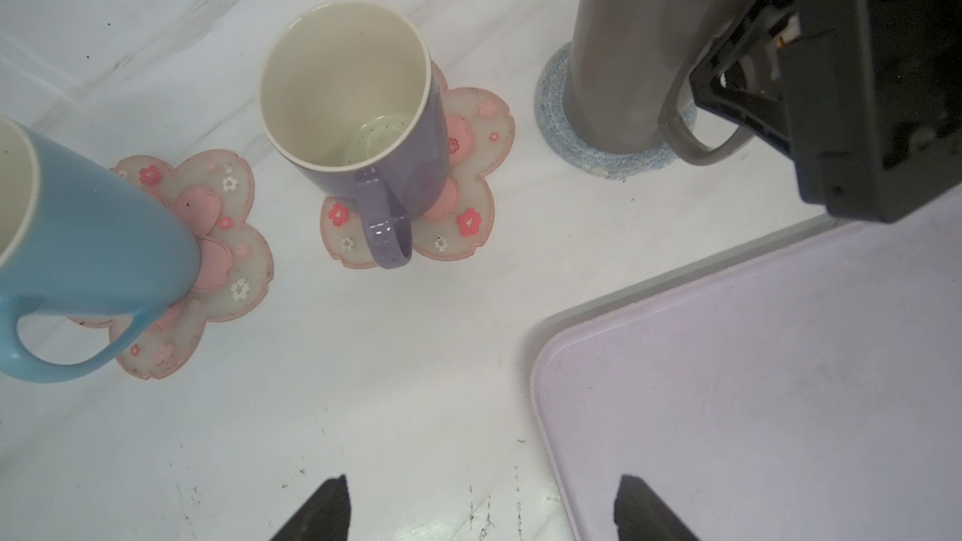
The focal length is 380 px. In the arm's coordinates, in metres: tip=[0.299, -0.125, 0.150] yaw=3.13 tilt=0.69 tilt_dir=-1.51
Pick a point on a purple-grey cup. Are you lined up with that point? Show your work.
Purple-grey cup: at (351, 110)
Going straight down, the gripper lands at: (499, 427)
Error right in the picture ≈ -0.092 m
Error up in the picture ≈ 0.187 m
Picture right, in the arm's axes = (cos(yaw), sin(yaw)) = (cos(3.13), sin(3.13)) = (-1.000, 0.012)
Picture up, in the arm's axes = (-sin(yaw), cos(yaw)) = (-0.012, -1.000)
Move = error right × picture right + error up × picture up = -0.092 × (-1.000, 0.012) + 0.187 × (-0.012, -1.000) = (0.090, -0.188) m
Target = tip + move = (0.299, -0.125) + (0.090, -0.188) = (0.389, -0.313) m
Length of the move = √(0.090² + (-0.188)²) = 0.208 m
Lined up (within 0.02 m)? 0.208 ≥ 0.02, so no
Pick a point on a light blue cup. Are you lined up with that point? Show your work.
Light blue cup: at (60, 240)
Going straight down, the gripper lands at: (499, 427)
Error right in the picture ≈ -0.194 m
Error up in the picture ≈ 0.086 m
Picture right, in the arm's axes = (cos(yaw), sin(yaw)) = (cos(3.13), sin(3.13)) = (-1.000, 0.012)
Picture up, in the arm's axes = (-sin(yaw), cos(yaw)) = (-0.012, -1.000)
Move = error right × picture right + error up × picture up = -0.194 × (-1.000, 0.012) + 0.086 × (-0.012, -1.000) = (0.193, -0.088) m
Target = tip + move = (0.299, -0.125) + (0.193, -0.088) = (0.492, -0.213) m
Length of the move = √(0.193² + (-0.088)²) = 0.212 m
Lined up (within 0.02 m)? 0.212 ≥ 0.02, so no
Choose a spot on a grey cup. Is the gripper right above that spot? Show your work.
Grey cup: at (661, 4)
Going straight down, the gripper lands at: (499, 427)
Error right in the picture ≈ 0.069 m
Error up in the picture ≈ 0.160 m
Picture right, in the arm's axes = (cos(yaw), sin(yaw)) = (cos(3.13), sin(3.13)) = (-1.000, 0.012)
Picture up, in the arm's axes = (-sin(yaw), cos(yaw)) = (-0.012, -1.000)
Move = error right × picture right + error up × picture up = 0.069 × (-1.000, 0.012) + 0.160 × (-0.012, -1.000) = (-0.071, -0.159) m
Target = tip + move = (0.299, -0.125) + (-0.071, -0.159) = (0.228, -0.284) m
Length of the move = √((-0.071)² + (-0.159)²) = 0.174 m
Lined up (within 0.02 m)? 0.174 ≥ 0.02, so no
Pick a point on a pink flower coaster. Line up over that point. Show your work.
Pink flower coaster: at (207, 190)
Going straight down, the gripper lands at: (499, 427)
Error right in the picture ≈ -0.207 m
Error up in the picture ≈ 0.152 m
Picture right, in the arm's axes = (cos(yaw), sin(yaw)) = (cos(3.13), sin(3.13)) = (-1.000, 0.012)
Picture up, in the arm's axes = (-sin(yaw), cos(yaw)) = (-0.012, -1.000)
Move = error right × picture right + error up × picture up = -0.207 × (-1.000, 0.012) + 0.152 × (-0.012, -1.000) = (0.205, -0.154) m
Target = tip + move = (0.299, -0.125) + (0.205, -0.154) = (0.504, -0.279) m
Length of the move = √(0.205² + (-0.154)²) = 0.256 m
Lined up to begin with (within 0.02 m)? 0.256 ≥ 0.02, so no
